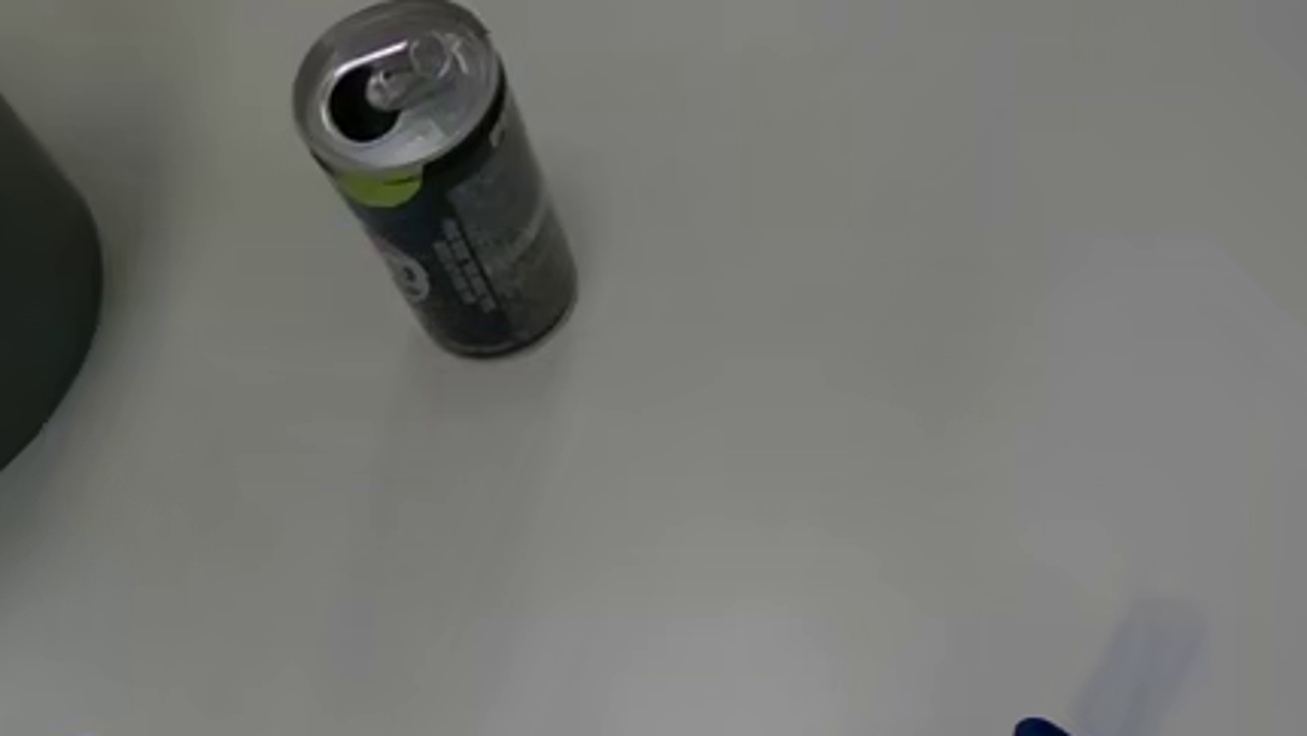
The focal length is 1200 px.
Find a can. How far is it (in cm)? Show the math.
Location: (424, 129)
Endpoints: (360, 215), (527, 141)
Span in pixels = √((527 - 360)² + (215 - 141)²) = 183 px
Real span ≈ 4.6 cm
Depth = focal length · real span / span in pixels = 1200 · 4.6 / 183 = 30.2 cm
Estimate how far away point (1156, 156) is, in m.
0.360
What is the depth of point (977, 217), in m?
0.363
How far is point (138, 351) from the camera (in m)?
0.400
